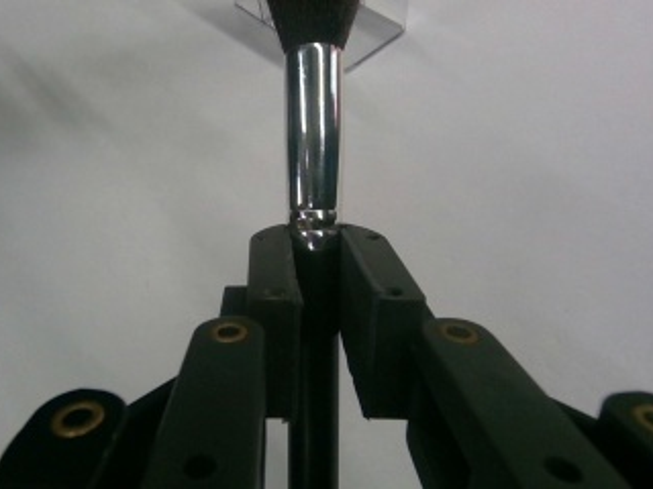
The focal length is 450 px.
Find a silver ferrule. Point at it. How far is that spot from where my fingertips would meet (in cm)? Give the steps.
Where the fingertips would meet: pixel (307, 270), depth ≈ 11.2 cm
Silver ferrule: pixel (313, 70), depth ≈ 8.5 cm
Ahead = object depth − fingertip depth = 8.5 − 11.2 = -2.7 cm
Right of the fingertips ≈ -0.1 cm
Down from the fingertips ≈ -4.0 cm
Distance = √(ahead² + right² + down²) = √((-2.7)² + (-0.1)² + (-4.0)²) = 4.8 cm
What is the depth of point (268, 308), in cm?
7.1
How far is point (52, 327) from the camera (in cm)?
22.7
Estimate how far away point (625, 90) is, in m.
0.24
